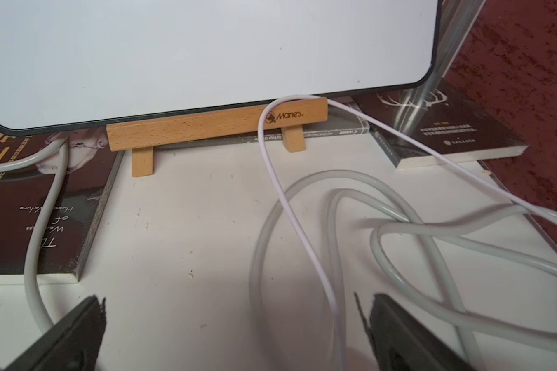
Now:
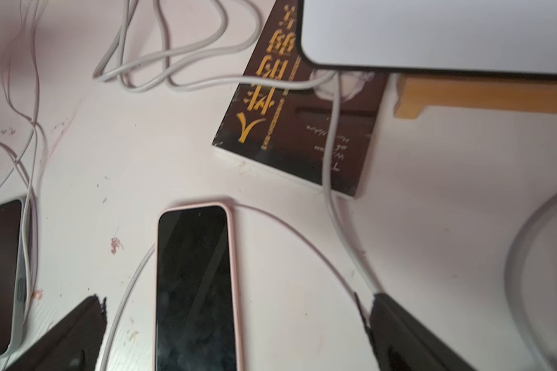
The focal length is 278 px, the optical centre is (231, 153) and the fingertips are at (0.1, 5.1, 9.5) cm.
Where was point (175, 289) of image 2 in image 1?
out of view
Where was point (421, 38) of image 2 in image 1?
[113, 83]
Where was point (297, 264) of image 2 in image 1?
out of view
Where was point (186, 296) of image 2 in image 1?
out of view
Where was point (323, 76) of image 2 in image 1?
[44, 150]
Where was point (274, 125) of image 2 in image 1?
out of view
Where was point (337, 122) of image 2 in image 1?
[57, 194]
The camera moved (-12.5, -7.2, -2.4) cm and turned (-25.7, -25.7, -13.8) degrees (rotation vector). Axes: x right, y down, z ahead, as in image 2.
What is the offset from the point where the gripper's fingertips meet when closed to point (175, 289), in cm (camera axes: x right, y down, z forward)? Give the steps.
In image 1: out of view, so can't triangulate
Estimated depth ≈ 25.0 cm
Right of the camera ≈ -5.1 cm
Down from the camera ≈ 11.4 cm
From the fingertips = (right, down, depth) - fingertips = (-5.1, 11.4, 25.0) - (0.1, 5.1, 9.5) = (-5.2, 6.3, 15.5) cm
Would the fingertips close on that exact spot? no
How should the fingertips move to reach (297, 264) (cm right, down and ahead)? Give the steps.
In image 1: out of view, so can't triangulate
Estimated depth ≈ 24.6 cm
Right of the camera ≈ 5.8 cm
Down from the camera ≈ 9.1 cm
From the fingertips = (right, down, depth) - fingertips = (5.8, 9.1, 24.6) - (0.1, 5.1, 9.5) = (5.7, 4.0, 15.1) cm
Would the fingertips close on that exact spot? no
